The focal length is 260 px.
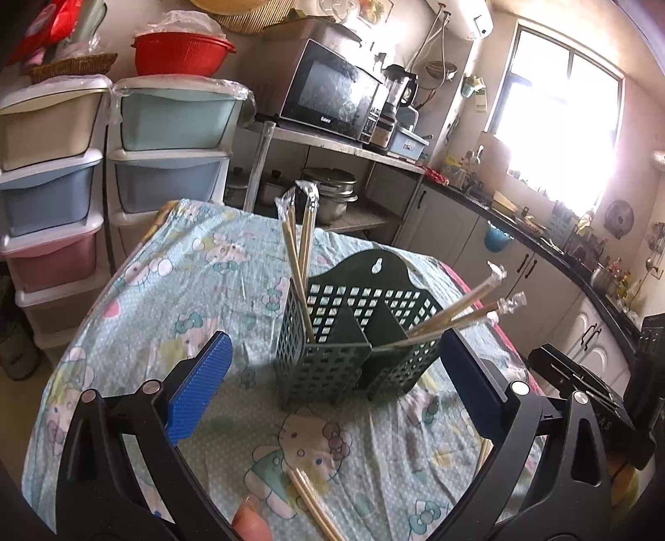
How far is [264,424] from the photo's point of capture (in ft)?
0.692

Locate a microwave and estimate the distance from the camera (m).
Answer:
(333, 100), 0.695 m

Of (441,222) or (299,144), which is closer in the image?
(299,144)

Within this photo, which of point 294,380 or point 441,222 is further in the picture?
point 441,222

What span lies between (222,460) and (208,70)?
732mm

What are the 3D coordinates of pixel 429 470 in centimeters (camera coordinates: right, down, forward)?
(11.0, 23.0, 20.4)

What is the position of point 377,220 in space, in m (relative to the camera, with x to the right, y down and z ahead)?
(0.246, -0.242, 1.364)

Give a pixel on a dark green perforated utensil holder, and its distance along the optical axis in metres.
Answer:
(358, 354), 0.213 metres

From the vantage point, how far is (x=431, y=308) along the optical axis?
0.291 m

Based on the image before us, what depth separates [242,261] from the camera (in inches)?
16.82

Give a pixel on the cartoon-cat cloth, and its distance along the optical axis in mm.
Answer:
(208,291), 339 mm

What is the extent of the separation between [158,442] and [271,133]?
0.675m

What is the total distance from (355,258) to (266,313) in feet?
0.547

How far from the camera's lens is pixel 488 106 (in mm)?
1466

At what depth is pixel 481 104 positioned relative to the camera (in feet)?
4.861

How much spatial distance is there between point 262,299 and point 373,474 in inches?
10.97

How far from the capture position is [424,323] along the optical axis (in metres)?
0.262

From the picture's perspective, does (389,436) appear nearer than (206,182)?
Yes

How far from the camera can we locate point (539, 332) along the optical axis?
116.2 cm

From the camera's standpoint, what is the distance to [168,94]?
0.361 meters
